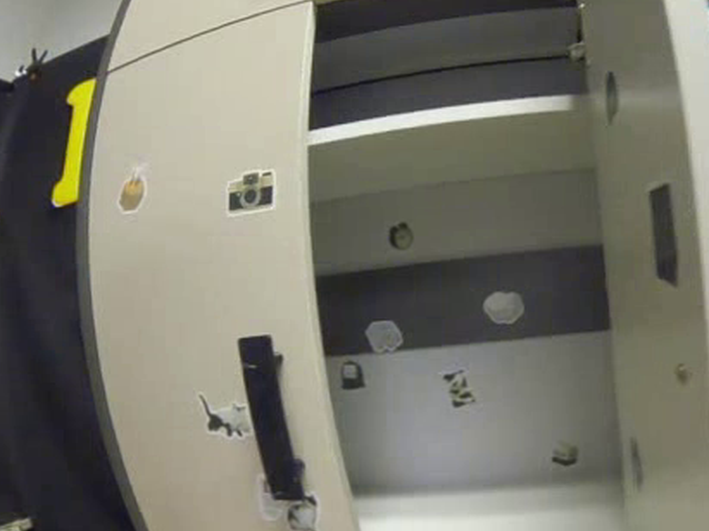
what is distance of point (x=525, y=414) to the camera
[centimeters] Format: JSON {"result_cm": 65.4}
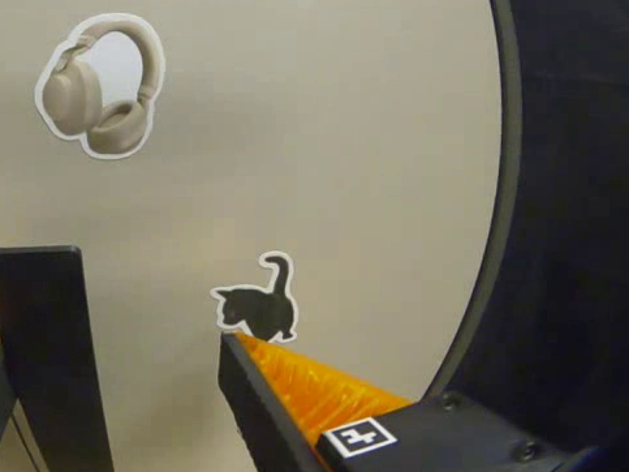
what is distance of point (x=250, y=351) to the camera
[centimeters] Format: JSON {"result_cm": 14.3}
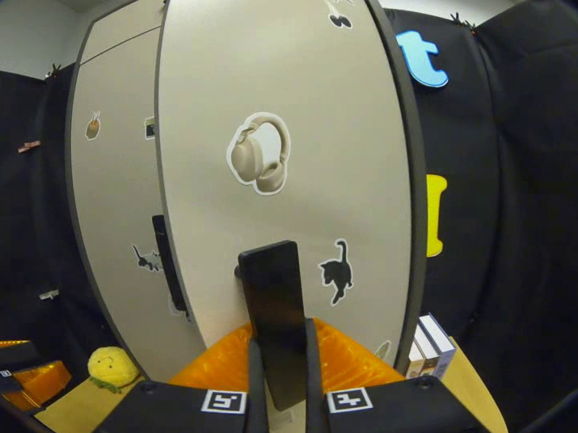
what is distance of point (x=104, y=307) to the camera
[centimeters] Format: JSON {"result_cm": 23.6}
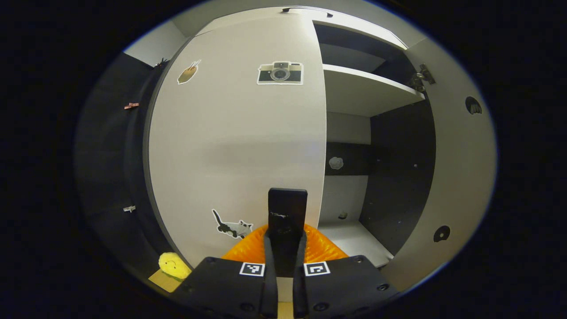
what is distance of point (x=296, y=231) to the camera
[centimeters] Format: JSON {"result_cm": 9.9}
